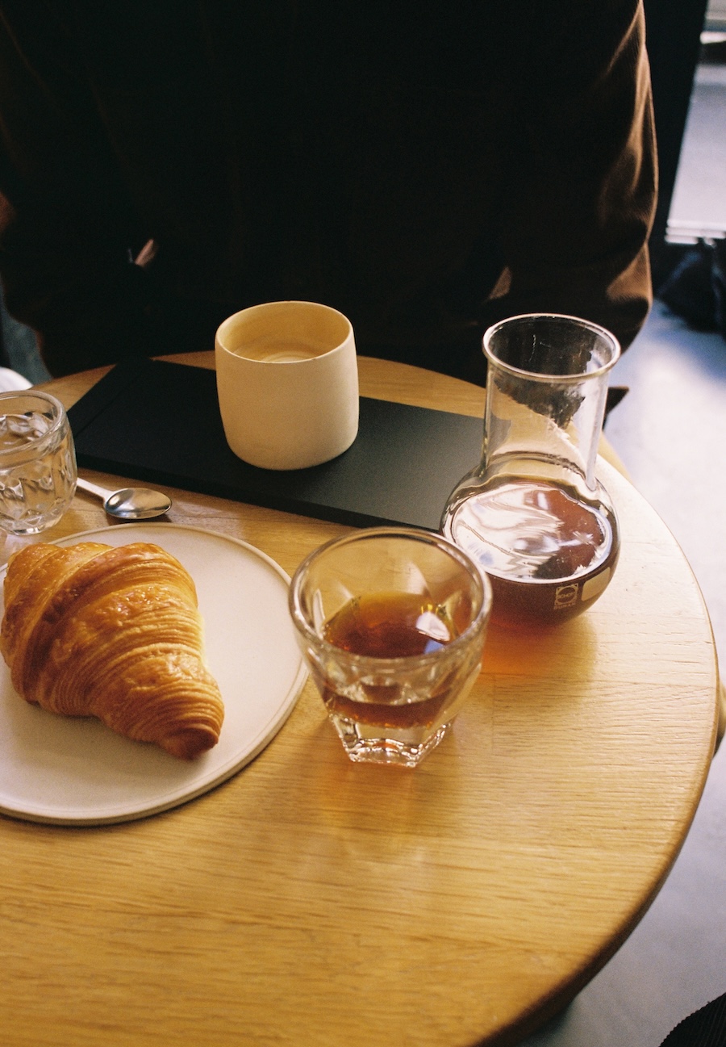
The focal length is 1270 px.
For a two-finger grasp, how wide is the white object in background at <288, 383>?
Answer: Approx. 70 millimetres.
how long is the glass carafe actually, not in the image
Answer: Approx. 131 millimetres.
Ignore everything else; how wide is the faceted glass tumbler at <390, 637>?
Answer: Approx. 73 millimetres.
